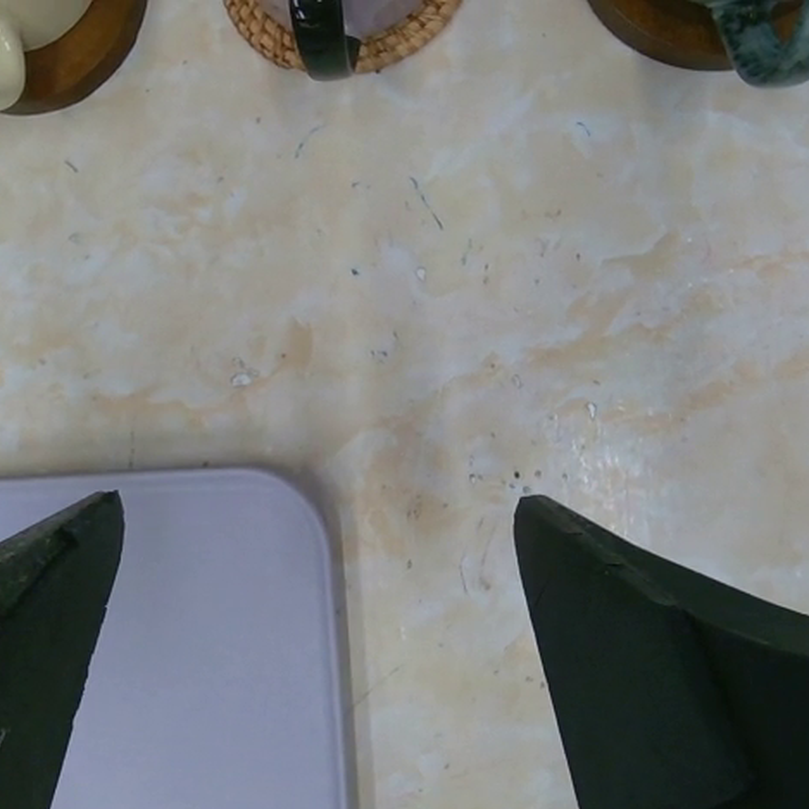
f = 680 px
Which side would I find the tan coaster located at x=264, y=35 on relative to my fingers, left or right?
Left

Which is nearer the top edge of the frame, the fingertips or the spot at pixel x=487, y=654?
The fingertips

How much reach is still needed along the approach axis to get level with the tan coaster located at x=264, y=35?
0.214 metres

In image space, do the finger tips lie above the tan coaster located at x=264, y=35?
No

